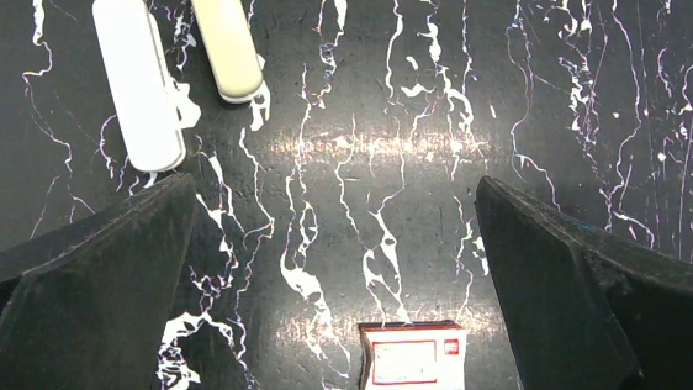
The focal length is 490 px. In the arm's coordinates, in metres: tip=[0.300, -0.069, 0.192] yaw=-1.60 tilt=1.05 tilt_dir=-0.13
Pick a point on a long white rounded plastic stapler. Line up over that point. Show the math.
Long white rounded plastic stapler: at (141, 84)
Where the gripper would land: (289, 199)
Gap right in the picture ~ -0.090 m
Gap up in the picture ~ 0.062 m
Picture right, in the arm's axes = (cos(yaw), sin(yaw)) = (cos(-1.60), sin(-1.60)) = (-0.029, -1.000)
Picture up, in the arm's axes = (-sin(yaw), cos(yaw)) = (1.000, -0.029)
Move = gap right * picture right + gap up * picture up = -0.090 * (-0.029, -1.000) + 0.062 * (1.000, -0.029) = (0.065, 0.088) m
Goal = tip + move = (0.300, -0.069) + (0.065, 0.088) = (0.365, 0.019) m
Length of the move = sqrt(0.065**2 + 0.088**2) = 0.109 m
Lined up already (within 0.02 m)? 0.109 >= 0.02, so no
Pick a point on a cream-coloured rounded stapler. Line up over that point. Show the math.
Cream-coloured rounded stapler: at (217, 4)
Where the gripper would land: (289, 199)
Gap right in the picture ~ -0.049 m
Gap up in the picture ~ 0.113 m
Picture right, in the arm's axes = (cos(yaw), sin(yaw)) = (cos(-1.60), sin(-1.60)) = (-0.029, -1.000)
Picture up, in the arm's axes = (-sin(yaw), cos(yaw)) = (1.000, -0.029)
Move = gap right * picture right + gap up * picture up = -0.049 * (-0.029, -1.000) + 0.113 * (1.000, -0.029) = (0.114, 0.046) m
Goal = tip + move = (0.300, -0.069) + (0.114, 0.046) = (0.414, -0.023) m
Length of the move = sqrt(0.114**2 + 0.046**2) = 0.123 m
Lined up already (within 0.02 m)? 0.123 >= 0.02, so no
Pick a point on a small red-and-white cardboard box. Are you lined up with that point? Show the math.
Small red-and-white cardboard box: at (417, 358)
Where the gripper would land: (289, 199)
Gap right in the picture ~ 0.083 m
Gap up in the picture ~ -0.101 m
Picture right, in the arm's axes = (cos(yaw), sin(yaw)) = (cos(-1.60), sin(-1.60)) = (-0.029, -1.000)
Picture up, in the arm's axes = (-sin(yaw), cos(yaw)) = (1.000, -0.029)
Move = gap right * picture right + gap up * picture up = 0.083 * (-0.029, -1.000) + (-0.101) * (1.000, -0.029) = (-0.103, -0.080) m
Goal = tip + move = (0.300, -0.069) + (-0.103, -0.080) = (0.197, -0.149) m
Length of the move = sqrt((-0.103)**2 + (-0.080)**2) = 0.130 m
Lined up (within 0.02 m)? 0.130 >= 0.02, so no
